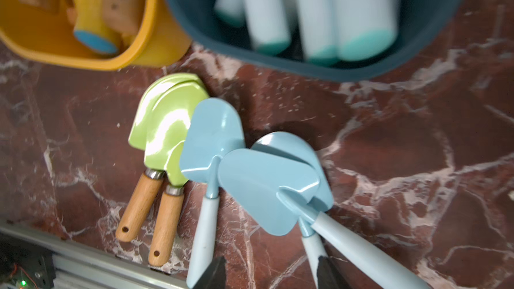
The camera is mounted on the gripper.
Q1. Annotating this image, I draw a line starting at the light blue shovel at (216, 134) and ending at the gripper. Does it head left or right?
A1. right

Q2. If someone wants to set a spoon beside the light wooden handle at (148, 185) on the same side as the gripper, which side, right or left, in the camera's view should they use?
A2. right

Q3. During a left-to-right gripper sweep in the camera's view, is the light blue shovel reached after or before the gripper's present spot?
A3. before

